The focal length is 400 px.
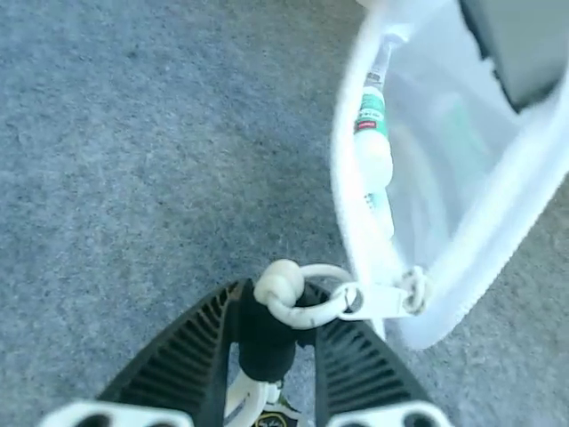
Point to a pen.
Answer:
(372,134)

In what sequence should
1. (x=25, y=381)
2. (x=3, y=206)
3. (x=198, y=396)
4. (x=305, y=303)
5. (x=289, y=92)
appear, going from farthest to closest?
(x=289, y=92) → (x=3, y=206) → (x=25, y=381) → (x=305, y=303) → (x=198, y=396)

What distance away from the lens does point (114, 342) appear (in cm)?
19.5

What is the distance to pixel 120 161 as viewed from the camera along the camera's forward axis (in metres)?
0.27

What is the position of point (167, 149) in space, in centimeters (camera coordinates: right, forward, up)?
(-9.1, 28.6, 4.6)

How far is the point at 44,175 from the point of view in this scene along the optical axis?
24.6 cm

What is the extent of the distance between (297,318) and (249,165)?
0.21m

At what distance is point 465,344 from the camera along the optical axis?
244 mm

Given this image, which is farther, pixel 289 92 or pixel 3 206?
pixel 289 92

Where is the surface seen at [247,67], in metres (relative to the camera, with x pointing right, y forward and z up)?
(-0.046, 0.382, 0.139)

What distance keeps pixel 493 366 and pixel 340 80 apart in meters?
0.29

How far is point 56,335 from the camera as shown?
190 millimetres

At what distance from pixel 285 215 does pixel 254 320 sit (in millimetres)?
171

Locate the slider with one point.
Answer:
(393, 298)

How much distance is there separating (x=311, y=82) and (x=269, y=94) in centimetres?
5.5

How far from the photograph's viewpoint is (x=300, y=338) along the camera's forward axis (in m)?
0.10

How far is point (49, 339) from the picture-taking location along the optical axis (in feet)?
0.62

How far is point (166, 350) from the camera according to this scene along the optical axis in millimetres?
87

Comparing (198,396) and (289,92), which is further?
(289,92)
